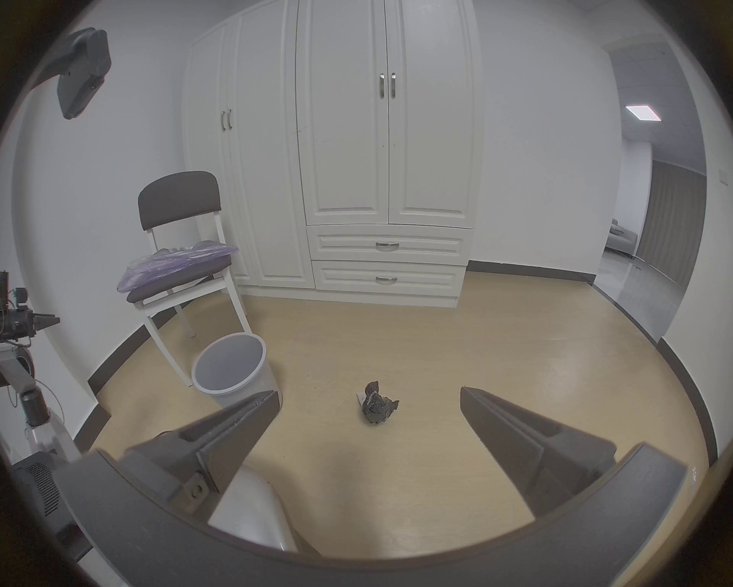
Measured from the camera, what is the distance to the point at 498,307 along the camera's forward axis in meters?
1.05

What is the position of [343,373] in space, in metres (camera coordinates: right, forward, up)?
(-0.087, 0.714, -0.300)

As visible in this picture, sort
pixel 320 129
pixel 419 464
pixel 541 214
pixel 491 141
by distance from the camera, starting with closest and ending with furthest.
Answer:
pixel 419 464 → pixel 320 129 → pixel 491 141 → pixel 541 214

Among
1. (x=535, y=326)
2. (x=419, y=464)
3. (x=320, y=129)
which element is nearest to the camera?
(x=419, y=464)

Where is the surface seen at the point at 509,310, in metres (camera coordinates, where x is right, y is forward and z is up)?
(0.843, 1.017, -0.095)

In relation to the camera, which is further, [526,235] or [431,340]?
[526,235]

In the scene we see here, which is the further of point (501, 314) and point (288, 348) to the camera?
point (501, 314)

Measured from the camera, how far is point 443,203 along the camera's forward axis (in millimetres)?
783

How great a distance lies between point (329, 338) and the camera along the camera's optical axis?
2.905 feet

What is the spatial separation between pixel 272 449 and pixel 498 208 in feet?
5.88

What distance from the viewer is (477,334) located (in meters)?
0.86

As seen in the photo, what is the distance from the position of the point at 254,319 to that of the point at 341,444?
81.6 cm

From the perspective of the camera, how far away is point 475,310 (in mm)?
1032

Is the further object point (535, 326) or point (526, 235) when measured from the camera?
point (526, 235)

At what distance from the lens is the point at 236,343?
554 millimetres

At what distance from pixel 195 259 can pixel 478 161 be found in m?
1.12

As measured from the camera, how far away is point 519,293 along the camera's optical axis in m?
1.18

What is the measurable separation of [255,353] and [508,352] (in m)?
1.01

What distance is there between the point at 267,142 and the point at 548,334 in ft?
5.59

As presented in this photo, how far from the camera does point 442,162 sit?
0.70 m

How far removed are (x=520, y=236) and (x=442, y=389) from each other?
4.457ft

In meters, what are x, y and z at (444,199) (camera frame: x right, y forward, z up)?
(0.337, 0.775, 0.407)

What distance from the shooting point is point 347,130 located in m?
0.68
